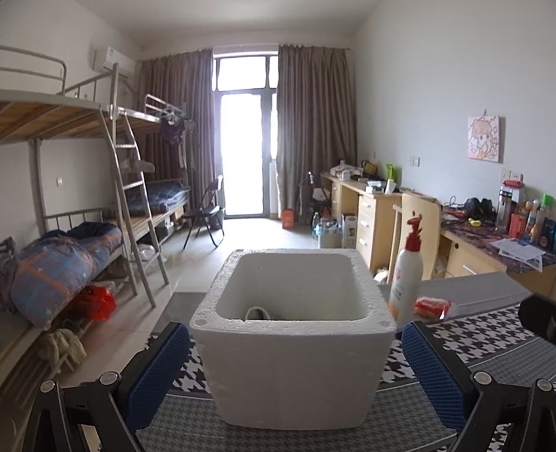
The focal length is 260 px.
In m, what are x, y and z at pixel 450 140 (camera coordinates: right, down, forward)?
(1.287, -0.687, 1.563)

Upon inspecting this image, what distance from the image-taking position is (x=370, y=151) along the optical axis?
10.385 ft

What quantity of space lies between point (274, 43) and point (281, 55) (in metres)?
0.254

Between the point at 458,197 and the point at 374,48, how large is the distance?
7.687ft

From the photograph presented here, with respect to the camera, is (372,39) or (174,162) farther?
(174,162)

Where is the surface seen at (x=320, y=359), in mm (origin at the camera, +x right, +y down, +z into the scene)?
(33, 108, 188)

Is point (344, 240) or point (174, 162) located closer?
point (344, 240)

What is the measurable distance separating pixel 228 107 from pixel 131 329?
3.308m

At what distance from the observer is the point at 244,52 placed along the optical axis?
3.280 metres

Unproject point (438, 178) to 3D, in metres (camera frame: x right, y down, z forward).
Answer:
(1.284, -0.413, 1.768)

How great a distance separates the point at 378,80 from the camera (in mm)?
2660

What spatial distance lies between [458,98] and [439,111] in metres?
0.271

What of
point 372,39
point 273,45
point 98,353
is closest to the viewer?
point 98,353

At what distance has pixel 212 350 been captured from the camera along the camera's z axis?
194 millimetres

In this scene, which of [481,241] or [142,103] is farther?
[142,103]

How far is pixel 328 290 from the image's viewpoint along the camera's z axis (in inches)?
13.37

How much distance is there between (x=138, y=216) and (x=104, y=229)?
2.909 ft

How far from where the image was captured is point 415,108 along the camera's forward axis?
6.509ft

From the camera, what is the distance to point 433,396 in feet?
0.213

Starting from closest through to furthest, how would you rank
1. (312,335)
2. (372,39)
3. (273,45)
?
(312,335) → (372,39) → (273,45)

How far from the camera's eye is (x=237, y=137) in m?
3.734

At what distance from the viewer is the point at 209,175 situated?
12.004ft

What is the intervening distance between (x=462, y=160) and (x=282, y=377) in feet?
6.280
